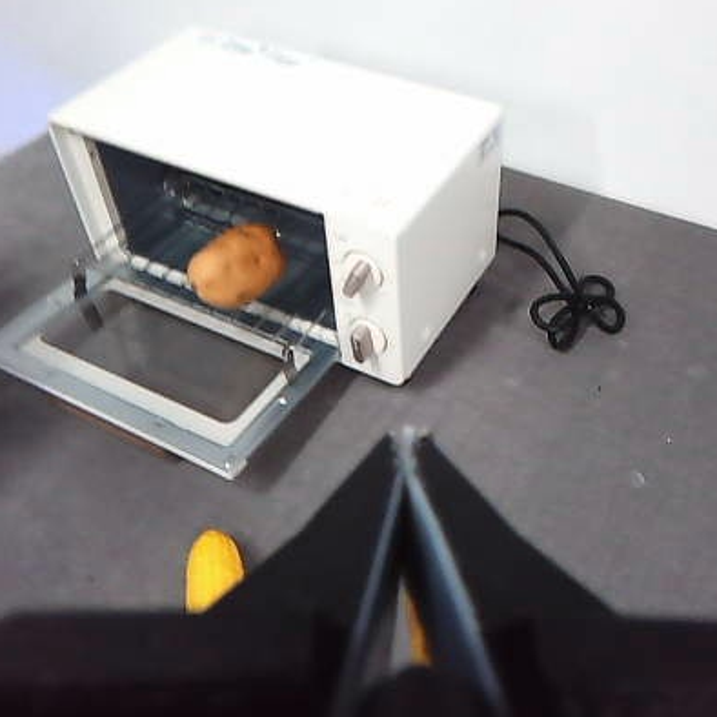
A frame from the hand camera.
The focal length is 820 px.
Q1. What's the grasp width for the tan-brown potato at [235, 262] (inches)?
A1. Around 3.3in, I'd say.

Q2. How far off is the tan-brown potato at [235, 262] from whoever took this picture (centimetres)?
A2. I'd estimate 69.2cm.

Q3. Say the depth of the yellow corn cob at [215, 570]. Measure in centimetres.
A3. Somewhere near 59.5cm.

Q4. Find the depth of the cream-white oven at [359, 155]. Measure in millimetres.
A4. Maybe 676mm.

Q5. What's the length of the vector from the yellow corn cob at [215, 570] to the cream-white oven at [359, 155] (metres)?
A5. Straight line: 0.340m.

